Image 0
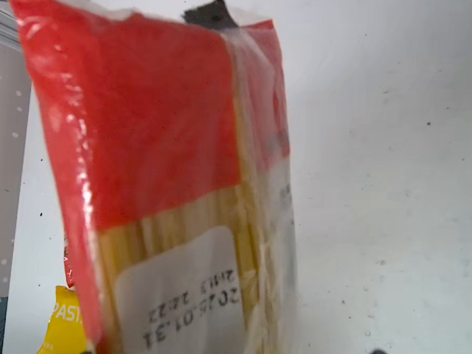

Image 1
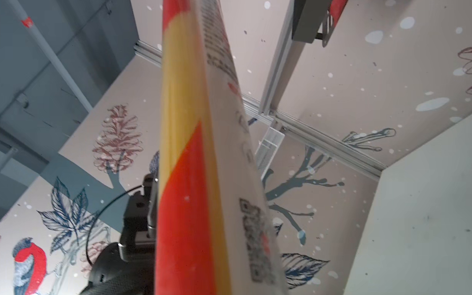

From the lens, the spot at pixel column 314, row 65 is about 71.6 cm away.
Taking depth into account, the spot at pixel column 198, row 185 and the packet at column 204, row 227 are 1.3 cm apart.
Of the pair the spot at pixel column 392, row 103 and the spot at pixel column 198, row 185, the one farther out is the spot at pixel column 392, row 103.
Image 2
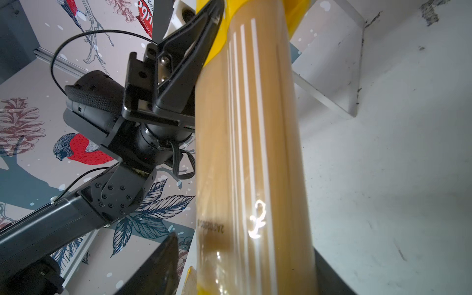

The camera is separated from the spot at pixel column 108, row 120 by 19.3 cm.
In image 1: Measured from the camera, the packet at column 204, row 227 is 7.3 cm away.
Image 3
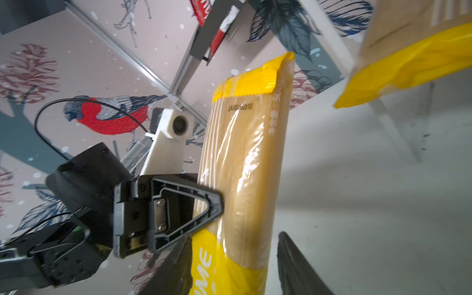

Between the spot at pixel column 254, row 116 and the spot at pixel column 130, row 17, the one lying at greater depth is the spot at pixel column 130, row 17.
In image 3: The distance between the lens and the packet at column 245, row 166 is 11.3 cm.
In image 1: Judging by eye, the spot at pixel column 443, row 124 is 65.0 cm from the camera.
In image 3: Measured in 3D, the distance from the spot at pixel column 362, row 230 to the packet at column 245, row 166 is 23.3 cm.
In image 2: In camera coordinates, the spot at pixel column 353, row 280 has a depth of 16.7 cm.
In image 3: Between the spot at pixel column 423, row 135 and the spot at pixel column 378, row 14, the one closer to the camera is the spot at pixel column 378, row 14.
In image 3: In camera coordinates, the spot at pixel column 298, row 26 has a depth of 48.4 cm.
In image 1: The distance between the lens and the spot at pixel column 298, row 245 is 75.7 cm.
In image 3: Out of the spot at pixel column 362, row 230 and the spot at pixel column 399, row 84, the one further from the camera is the spot at pixel column 362, row 230.
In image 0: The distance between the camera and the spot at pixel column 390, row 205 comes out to 26.3 cm.
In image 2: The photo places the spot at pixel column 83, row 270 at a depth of 58.7 cm.
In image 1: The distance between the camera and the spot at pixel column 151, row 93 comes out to 92.8 cm.
